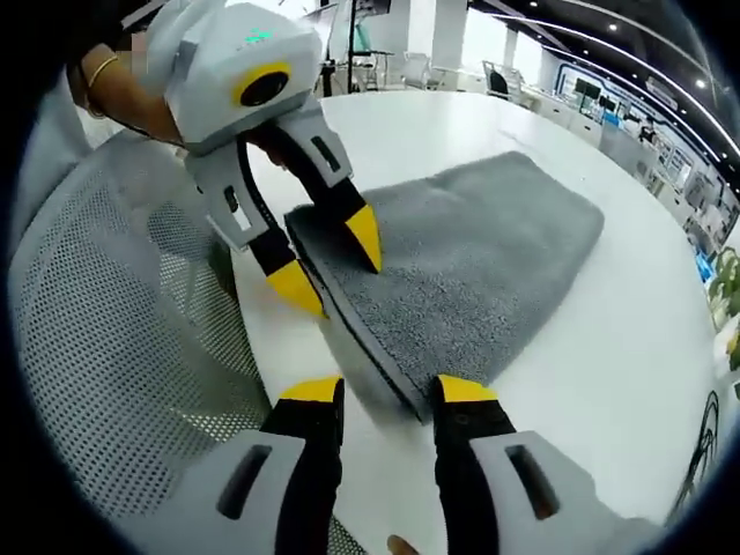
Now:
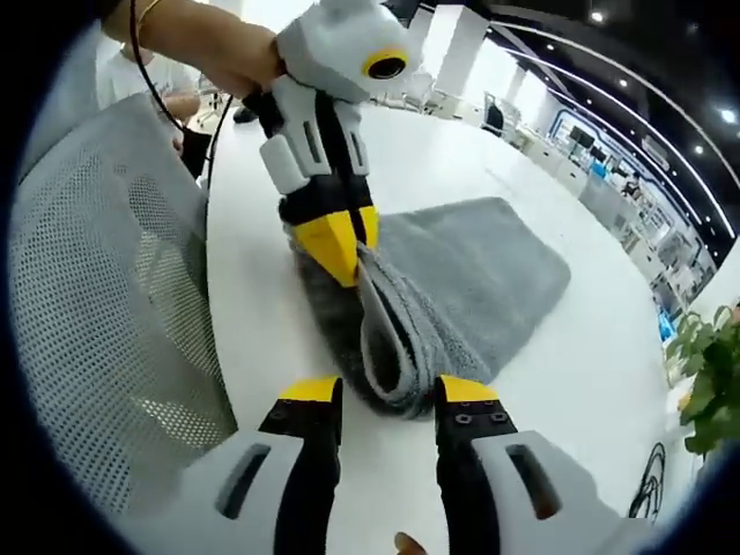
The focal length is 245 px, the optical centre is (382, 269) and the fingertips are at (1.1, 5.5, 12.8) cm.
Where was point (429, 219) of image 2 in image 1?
[450, 180]
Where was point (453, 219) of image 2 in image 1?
[474, 177]
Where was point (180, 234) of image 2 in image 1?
[205, 250]
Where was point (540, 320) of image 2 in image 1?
[577, 270]
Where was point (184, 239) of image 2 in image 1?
[209, 254]
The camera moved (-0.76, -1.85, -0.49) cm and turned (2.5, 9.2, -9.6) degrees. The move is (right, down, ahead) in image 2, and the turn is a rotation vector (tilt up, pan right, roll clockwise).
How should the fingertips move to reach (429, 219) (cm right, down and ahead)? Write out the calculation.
In image 1: (450, 180)
Lens distortion: too large to triangulate
Estimated depth ≈ 27.9 cm
Right of the camera ≈ 5.5 cm
Down from the camera ≈ -6.0 cm
From the fingertips = (right, down, depth) − fingertips = (5.5, -6.0, 27.9) − (1.1, 5.5, 12.8) = (4.4, -11.5, 15.1) cm
If I closed now, would that point be between the fingertips? no
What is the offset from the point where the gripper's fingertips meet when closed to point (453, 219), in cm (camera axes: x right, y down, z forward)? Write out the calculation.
In image 1: (474, 177)
Lens distortion: too large to triangulate
Estimated depth ≈ 29.6 cm
Right of the camera ≈ 9.0 cm
Down from the camera ≈ -6.4 cm
From the fingertips = (right, down, depth) − fingertips = (9.0, -6.4, 29.6) − (1.1, 5.5, 12.8) = (7.9, -11.9, 16.8) cm
If I closed now, would that point be between the fingertips? no
